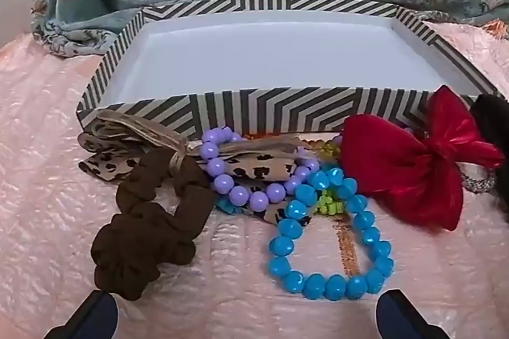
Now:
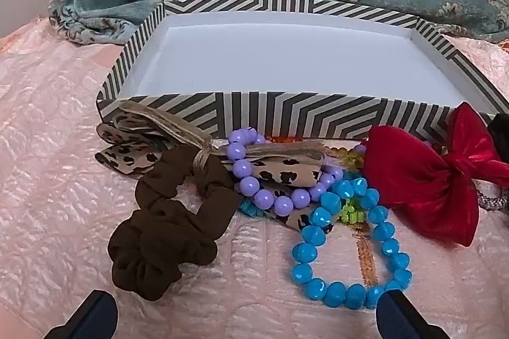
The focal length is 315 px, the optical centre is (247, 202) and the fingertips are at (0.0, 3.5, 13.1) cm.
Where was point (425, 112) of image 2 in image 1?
[403, 98]
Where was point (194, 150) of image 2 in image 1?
[170, 153]
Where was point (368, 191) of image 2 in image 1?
[344, 180]
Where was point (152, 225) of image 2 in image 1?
[131, 227]
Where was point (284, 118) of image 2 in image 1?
[260, 114]
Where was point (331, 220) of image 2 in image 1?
[307, 212]
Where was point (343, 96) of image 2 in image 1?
[316, 88]
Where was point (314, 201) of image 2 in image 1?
[289, 194]
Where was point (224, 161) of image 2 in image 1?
[198, 161]
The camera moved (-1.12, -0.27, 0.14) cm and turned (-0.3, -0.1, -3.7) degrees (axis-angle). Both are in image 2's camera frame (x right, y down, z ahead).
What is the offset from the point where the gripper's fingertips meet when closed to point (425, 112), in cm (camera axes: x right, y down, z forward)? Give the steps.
Same point in image 1: (403, 98)
Lens distortion: too large to triangulate
Estimated depth: about 18.1 cm
Right of the camera: about 11.9 cm
Down from the camera: about -6.0 cm
Offset = (right, down, depth) - fingertips = (11.9, -6.0, 18.1) - (0.0, 3.5, 13.1) = (11.9, -9.5, 5.0) cm
If I closed now, would that point be between the fingertips? no
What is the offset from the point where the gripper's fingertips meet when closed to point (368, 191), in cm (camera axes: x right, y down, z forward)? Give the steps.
Same point in image 1: (344, 180)
Lens distortion: too large to triangulate
Estimated depth: about 15.0 cm
Right of the camera: about 6.1 cm
Down from the camera: about -0.5 cm
Offset = (right, down, depth) - fingertips = (6.1, -0.5, 15.0) - (0.0, 3.5, 13.1) = (6.1, -4.0, 1.9) cm
If I closed now, would that point be between the fingertips? no
